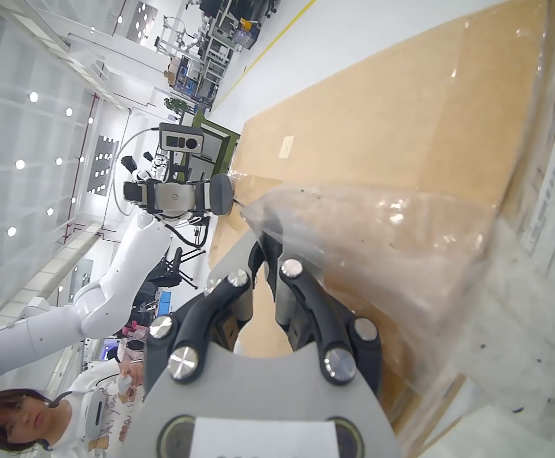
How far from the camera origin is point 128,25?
4.933 m

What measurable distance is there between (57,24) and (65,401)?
6475 millimetres

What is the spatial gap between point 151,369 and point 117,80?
8060mm

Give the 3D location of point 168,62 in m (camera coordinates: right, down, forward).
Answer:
(-2.529, -4.134, 5.059)

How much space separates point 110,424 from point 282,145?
1.136 meters

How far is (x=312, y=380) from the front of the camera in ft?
0.173

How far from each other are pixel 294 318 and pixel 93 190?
7.902m

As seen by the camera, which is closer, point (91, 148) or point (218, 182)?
point (218, 182)

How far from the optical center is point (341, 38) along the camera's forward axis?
1548 millimetres

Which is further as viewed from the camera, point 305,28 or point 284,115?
point 305,28

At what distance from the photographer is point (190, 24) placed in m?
4.641

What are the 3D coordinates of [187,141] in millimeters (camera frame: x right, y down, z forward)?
(-126, -129, 322)

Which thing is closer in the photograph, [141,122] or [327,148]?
[327,148]

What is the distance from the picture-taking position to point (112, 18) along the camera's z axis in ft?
15.562

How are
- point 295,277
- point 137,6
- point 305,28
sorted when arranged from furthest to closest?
point 137,6 > point 305,28 > point 295,277

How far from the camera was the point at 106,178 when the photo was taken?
6.031 meters

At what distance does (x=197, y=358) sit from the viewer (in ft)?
0.185

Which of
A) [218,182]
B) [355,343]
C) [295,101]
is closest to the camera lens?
[355,343]

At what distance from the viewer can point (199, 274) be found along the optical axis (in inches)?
132.57

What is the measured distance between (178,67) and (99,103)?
272.4 centimetres

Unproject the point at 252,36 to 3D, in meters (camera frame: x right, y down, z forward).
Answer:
(-0.280, -3.428, 3.598)

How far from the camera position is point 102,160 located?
5937 millimetres

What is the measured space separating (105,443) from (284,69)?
319.2 centimetres
